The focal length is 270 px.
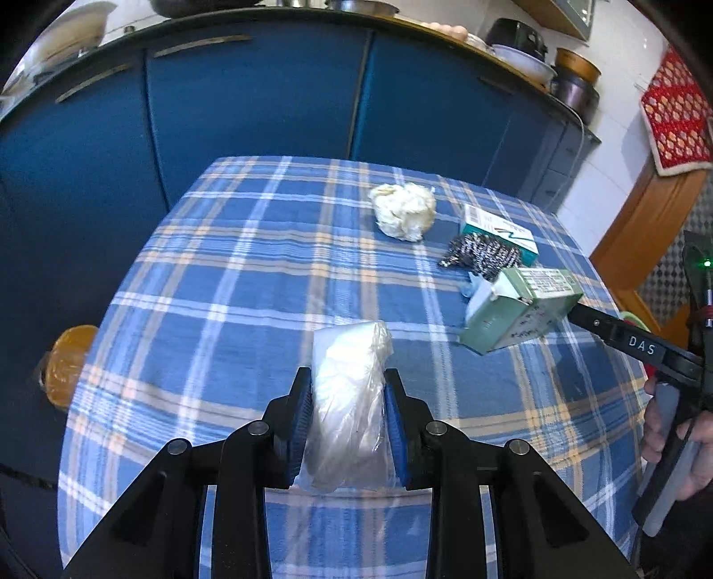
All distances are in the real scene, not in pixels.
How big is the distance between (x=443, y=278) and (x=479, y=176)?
0.673 meters

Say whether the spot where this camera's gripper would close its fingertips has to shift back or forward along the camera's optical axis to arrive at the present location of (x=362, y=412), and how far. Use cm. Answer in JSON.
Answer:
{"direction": "back", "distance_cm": 3.6}

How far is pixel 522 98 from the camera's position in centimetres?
48.8

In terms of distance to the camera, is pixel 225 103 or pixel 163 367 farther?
pixel 225 103

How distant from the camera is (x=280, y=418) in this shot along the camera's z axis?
8.3cm

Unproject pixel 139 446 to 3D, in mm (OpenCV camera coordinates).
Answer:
(-119, 80, 105)

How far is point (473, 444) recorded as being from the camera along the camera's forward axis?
0.234ft

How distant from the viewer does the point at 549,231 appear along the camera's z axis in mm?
321

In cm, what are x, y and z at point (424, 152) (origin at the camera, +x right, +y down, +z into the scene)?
(17.3, -35.9, 56.4)

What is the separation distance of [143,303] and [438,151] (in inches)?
26.16

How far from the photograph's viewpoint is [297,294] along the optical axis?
0.613 ft

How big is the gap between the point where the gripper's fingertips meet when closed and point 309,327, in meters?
0.053

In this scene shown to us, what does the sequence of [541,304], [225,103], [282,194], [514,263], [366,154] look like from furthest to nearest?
[366,154] > [225,103] > [282,194] > [514,263] > [541,304]

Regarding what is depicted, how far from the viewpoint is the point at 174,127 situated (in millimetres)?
310

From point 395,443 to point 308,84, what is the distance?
51.0 centimetres

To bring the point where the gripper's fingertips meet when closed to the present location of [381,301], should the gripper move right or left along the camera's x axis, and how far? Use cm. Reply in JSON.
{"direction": "right", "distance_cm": 2.2}

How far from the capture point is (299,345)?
0.163m

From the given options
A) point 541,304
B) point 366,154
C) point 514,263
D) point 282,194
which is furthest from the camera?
point 366,154

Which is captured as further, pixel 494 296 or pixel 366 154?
pixel 366 154

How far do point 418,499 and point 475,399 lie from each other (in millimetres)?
72

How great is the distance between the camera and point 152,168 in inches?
13.42

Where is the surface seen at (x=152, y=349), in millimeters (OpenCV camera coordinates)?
(-129, 30, 144)

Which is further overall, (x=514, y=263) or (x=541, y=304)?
(x=514, y=263)

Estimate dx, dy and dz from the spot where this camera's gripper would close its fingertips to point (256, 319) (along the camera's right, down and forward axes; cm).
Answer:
(-6.0, -2.5, 4.0)

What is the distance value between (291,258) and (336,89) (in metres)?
0.389

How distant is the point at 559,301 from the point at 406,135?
1.685ft

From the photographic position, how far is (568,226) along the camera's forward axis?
105.7 cm
